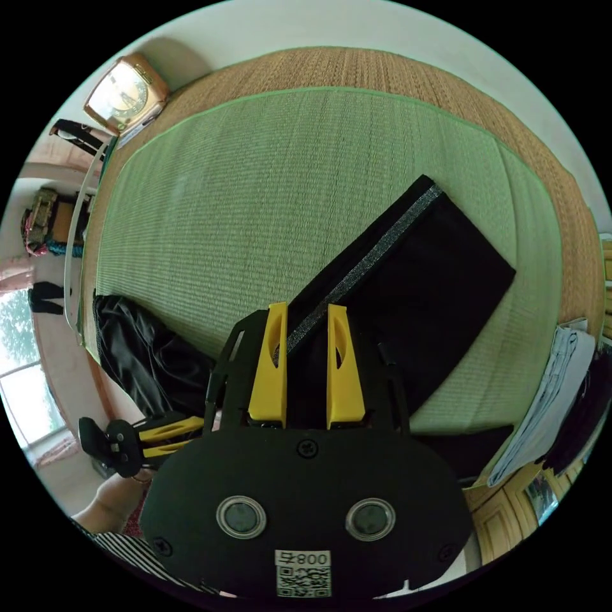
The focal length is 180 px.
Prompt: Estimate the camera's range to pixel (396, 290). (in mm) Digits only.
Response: 187

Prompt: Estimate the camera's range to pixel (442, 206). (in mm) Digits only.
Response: 160

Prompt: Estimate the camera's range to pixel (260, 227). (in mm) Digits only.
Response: 220

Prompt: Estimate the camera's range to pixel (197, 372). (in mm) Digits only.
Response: 227

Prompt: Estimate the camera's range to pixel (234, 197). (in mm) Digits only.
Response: 223

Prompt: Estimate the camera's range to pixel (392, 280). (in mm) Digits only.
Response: 186

